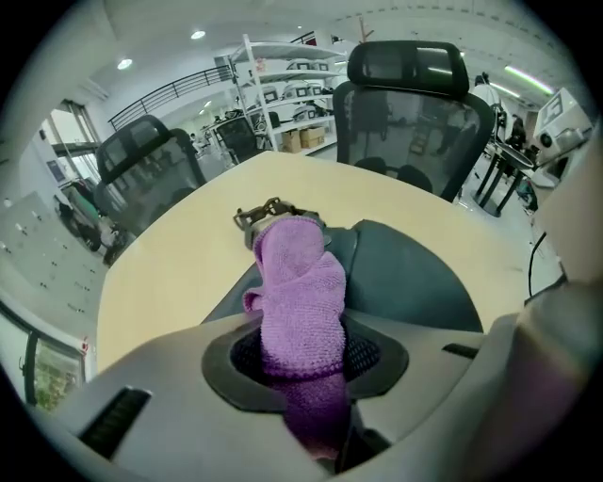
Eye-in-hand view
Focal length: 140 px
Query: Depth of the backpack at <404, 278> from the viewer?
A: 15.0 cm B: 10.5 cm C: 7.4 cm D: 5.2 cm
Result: B: 10.5 cm
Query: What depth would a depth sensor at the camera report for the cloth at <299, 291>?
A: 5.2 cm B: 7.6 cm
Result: B: 7.6 cm
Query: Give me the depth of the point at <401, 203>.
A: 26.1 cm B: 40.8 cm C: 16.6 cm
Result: A: 26.1 cm
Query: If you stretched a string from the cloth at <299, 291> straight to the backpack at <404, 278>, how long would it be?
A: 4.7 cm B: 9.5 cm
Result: B: 9.5 cm
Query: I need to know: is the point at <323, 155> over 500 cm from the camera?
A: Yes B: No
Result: B: No
